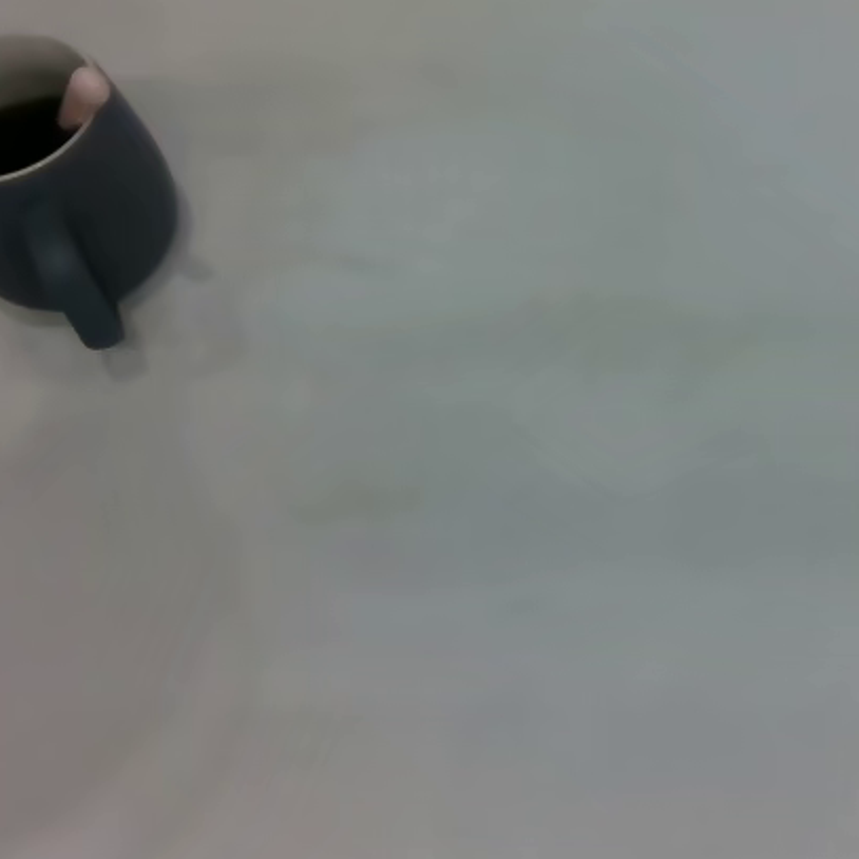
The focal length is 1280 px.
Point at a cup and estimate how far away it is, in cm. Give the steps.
Pixel: (53, 197)
Edges: (63, 43), (63, 313)
Apparent size = 313 − 43 = 270 px
Actual size ≈ 11.0 cm
Depth = focal length × actual size ÷ apparent size = 1280 × 11.0 ÷ 270 = 52.1 cm
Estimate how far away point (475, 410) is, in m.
0.53
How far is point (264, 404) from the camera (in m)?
0.53
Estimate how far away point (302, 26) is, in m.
0.63
